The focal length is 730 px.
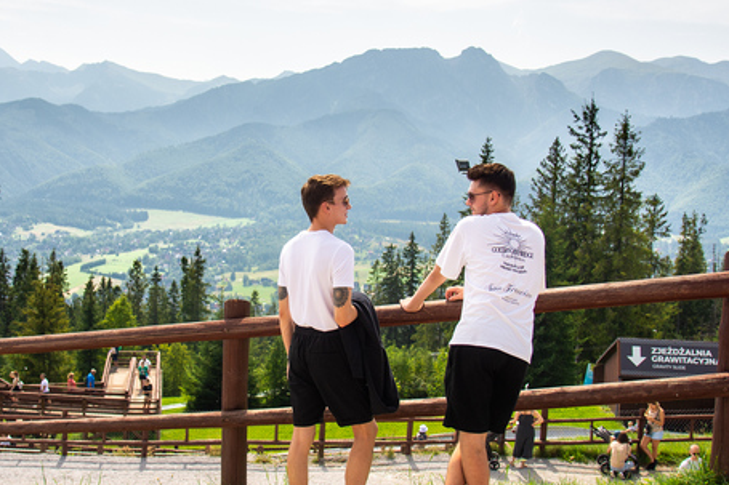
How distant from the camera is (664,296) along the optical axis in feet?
15.1

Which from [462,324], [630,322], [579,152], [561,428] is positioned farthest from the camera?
[579,152]

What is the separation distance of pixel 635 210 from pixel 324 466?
129ft

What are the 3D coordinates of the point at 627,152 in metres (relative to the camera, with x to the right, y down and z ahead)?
(17.92, -6.19, 52.25)

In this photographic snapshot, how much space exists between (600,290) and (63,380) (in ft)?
166

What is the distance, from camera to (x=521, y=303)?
3.93m

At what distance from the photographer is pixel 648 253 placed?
48.7 metres

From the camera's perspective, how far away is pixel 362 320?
4013 millimetres

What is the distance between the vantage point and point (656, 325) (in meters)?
47.2

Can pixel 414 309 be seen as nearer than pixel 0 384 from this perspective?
Yes

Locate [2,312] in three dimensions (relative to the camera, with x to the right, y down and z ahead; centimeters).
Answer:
(-3679, 722, 7105)

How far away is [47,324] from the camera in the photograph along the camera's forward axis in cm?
5368

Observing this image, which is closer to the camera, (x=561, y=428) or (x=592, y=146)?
(x=561, y=428)

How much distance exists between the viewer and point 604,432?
18.8 meters

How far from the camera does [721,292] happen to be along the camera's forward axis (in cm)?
444

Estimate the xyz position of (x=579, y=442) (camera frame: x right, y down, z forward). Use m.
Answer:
(4.88, 4.61, 17.50)

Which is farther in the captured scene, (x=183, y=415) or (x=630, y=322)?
(x=630, y=322)

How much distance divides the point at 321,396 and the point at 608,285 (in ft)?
6.18

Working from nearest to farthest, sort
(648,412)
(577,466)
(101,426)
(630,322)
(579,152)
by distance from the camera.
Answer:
(101,426), (648,412), (577,466), (630,322), (579,152)

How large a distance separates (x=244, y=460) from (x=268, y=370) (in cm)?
4039

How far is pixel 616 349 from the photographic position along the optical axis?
31.0 m

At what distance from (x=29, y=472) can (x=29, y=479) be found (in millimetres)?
722

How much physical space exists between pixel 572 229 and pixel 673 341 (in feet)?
71.1
